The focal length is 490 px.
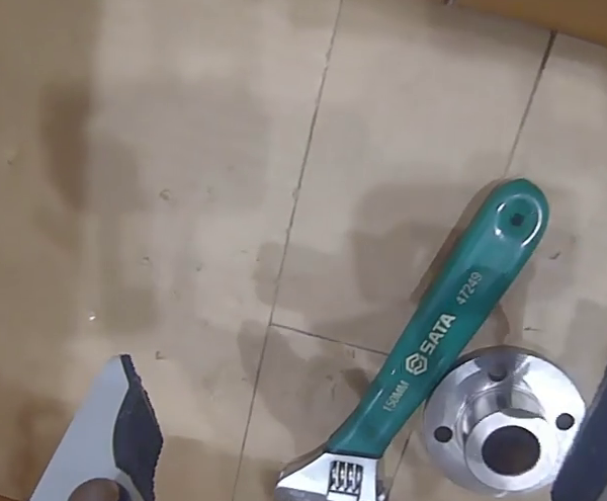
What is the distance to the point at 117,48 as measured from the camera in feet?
0.556

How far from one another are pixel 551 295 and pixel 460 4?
0.090 metres

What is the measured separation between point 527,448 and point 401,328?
5.9 cm

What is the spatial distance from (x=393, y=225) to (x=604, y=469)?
0.099 meters

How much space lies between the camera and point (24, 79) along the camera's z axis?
178 millimetres

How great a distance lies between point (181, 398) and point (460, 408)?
0.339 ft

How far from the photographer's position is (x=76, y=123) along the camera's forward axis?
176 millimetres

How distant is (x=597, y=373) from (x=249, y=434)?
5.08 inches

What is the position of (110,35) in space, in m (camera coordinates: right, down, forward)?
(-0.059, -0.064, 0.169)

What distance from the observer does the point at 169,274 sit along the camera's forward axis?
177 mm

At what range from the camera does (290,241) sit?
167 mm

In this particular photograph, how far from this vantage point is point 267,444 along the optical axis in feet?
0.591

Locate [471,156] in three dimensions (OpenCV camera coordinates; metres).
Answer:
(0.051, -0.029, 0.151)

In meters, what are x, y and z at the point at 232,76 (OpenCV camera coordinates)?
(-0.022, -0.052, 0.164)

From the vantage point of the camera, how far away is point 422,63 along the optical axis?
0.151 meters

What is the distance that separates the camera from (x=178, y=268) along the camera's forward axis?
0.579ft

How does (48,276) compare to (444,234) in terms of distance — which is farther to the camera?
(48,276)

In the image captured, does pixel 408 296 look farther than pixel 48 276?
No

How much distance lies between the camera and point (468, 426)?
0.481ft

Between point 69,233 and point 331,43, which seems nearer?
point 331,43

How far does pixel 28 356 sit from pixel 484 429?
170 mm
